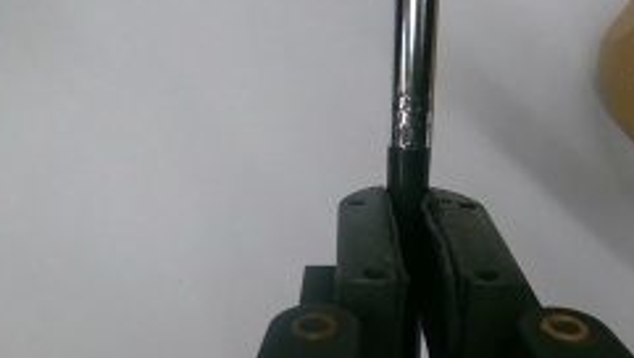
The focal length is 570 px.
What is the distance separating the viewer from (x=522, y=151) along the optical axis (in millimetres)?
196

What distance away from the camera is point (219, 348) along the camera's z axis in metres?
0.198

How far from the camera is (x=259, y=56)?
228 millimetres

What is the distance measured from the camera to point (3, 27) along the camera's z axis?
25.6cm

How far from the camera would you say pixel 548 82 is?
0.659ft

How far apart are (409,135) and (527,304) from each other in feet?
0.093

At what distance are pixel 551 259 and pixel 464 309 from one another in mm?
126

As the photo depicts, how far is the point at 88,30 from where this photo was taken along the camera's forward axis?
247 millimetres

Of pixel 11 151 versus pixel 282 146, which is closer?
pixel 282 146

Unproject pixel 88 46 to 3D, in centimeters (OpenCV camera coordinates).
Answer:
(-9.3, -5.4, 24.5)

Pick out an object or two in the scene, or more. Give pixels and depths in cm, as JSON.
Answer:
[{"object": "brush", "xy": [411, 46], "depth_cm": 7.8}]

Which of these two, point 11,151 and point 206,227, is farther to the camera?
point 11,151

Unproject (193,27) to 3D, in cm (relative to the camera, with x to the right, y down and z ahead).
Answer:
(-4.9, -6.0, 23.8)

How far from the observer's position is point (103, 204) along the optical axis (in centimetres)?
22.3

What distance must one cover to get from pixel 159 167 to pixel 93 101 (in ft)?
0.138

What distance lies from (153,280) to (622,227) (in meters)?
0.163

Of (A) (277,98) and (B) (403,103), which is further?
(A) (277,98)

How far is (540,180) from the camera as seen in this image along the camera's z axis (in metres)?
0.191
